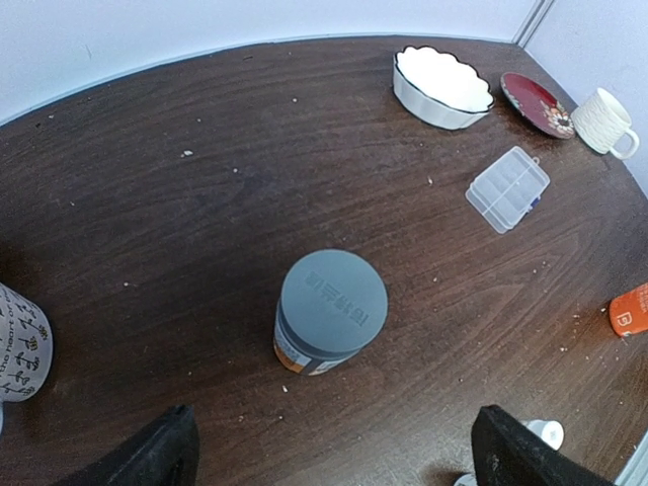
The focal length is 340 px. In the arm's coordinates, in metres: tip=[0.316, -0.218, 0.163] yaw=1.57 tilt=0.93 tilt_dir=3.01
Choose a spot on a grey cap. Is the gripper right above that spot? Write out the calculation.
Grey cap: at (334, 294)
Spot straight below the gripper: (298, 423)
Offset right in the image: about 0.006 m
Offset up in the image: about 0.061 m
Image right, in the arm's axes = (cos(yaw), sin(yaw)) = (cos(1.57), sin(1.57)) = (0.001, 1.000)
Image up, in the arm's axes = (-sin(yaw), cos(yaw)) = (-1.000, 0.001)
Move = offset right * image right + offset up * image up = 0.006 * (0.001, 1.000) + 0.061 * (-1.000, 0.001) = (-0.061, 0.006) m
New position = tip + move = (0.316, -0.218) + (-0.061, 0.006) = (0.255, -0.212) m
Length of the move = sqrt((-0.061)^2 + 0.006^2) = 0.061 m
Lined up (within 0.02 m)? 0.061 >= 0.02, so no
